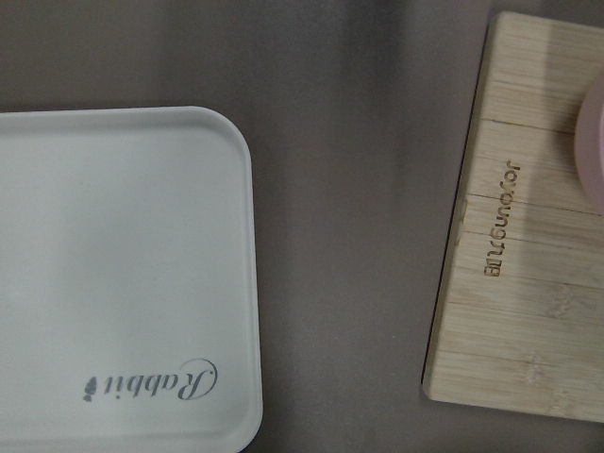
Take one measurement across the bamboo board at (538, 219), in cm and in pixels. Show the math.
Actual span ≈ 23.4 cm
Opposite edges: (512, 411), (565, 23)
Span in pixels = sqrt((565 - 512)^2 + (411 - 23)^2) = 392 px
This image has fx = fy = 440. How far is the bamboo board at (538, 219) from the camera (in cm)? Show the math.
Distance from the camera = focal length * actual span / span in pixels = 440 * 23.4 / 392 = 26.3 cm
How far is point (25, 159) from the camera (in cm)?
26.8
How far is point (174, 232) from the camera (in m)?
0.27
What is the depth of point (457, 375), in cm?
27.1
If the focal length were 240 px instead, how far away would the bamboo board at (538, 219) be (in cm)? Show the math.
Distance from the camera = focal length * actual span / span in pixels = 240 * 23.4 / 392 = 14.3 cm
